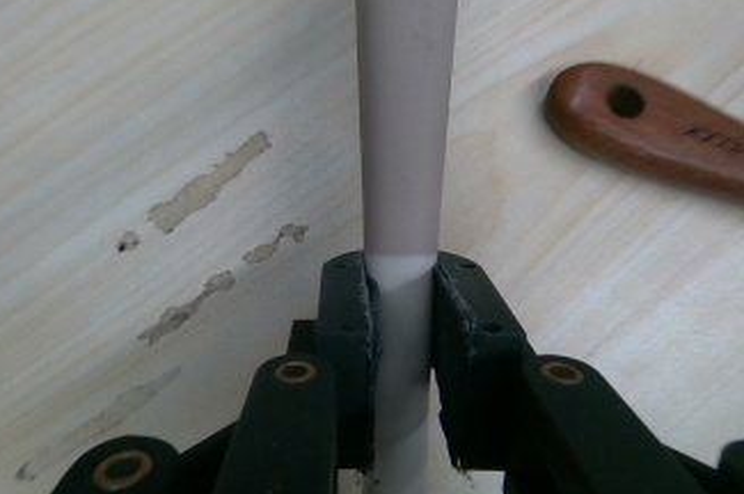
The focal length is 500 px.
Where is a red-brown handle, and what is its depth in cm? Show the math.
Location: (619, 113)
Edges: (686, 182), (712, 108)
Apparent size = √((712 − 686)² + (182 − 108)²) = 78 px
Real size ≈ 1.9 cm
Depth = focal length × real size ÷ apparent size = 500 × 1.9 ÷ 78 = 12.2 cm
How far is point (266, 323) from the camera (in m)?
0.13
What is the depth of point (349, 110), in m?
0.14
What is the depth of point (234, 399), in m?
0.13
